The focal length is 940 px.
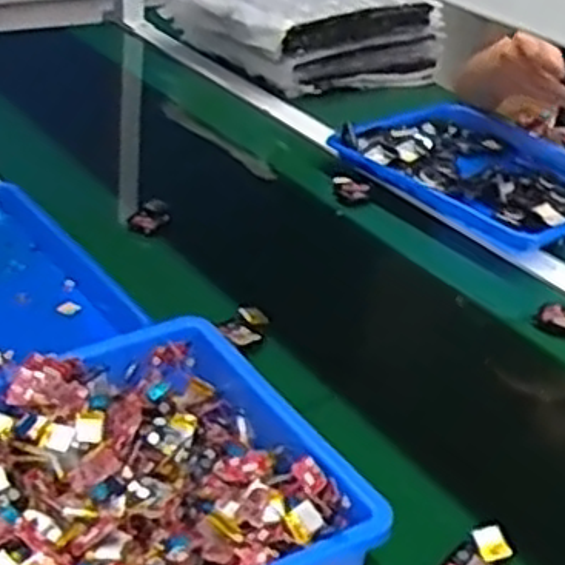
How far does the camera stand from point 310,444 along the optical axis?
1.966 ft

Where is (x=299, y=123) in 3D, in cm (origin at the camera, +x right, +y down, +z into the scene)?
(2.3, -21.8, 127.7)

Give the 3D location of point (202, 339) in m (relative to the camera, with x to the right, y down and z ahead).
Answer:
(-0.060, 0.042, 0.704)

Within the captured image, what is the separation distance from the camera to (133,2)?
1480 millimetres

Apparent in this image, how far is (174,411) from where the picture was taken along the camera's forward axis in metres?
0.66

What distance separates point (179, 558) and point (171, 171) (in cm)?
97.3

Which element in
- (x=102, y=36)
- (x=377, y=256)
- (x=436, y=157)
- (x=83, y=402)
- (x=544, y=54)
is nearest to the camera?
(x=83, y=402)

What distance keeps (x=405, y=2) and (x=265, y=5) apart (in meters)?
0.20

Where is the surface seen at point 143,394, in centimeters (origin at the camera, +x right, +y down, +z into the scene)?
(-9.5, 7.7, 65.4)

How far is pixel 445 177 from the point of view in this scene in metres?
1.03

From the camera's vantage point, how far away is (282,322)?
4.441ft

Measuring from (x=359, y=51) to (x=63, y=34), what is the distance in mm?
548

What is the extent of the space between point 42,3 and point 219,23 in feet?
2.54

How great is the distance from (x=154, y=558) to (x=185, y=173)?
94.2 cm

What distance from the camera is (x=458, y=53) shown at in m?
1.40

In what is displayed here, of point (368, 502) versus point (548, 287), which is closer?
point (368, 502)

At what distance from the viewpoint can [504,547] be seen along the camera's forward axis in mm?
600

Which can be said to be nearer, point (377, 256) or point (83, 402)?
point (83, 402)

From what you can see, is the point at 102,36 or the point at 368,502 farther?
the point at 102,36

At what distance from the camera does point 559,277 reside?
0.89 meters

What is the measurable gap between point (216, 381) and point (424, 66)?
82.6 cm

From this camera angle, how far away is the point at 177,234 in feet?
4.61

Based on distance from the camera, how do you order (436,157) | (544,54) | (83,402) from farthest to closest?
(436,157), (544,54), (83,402)
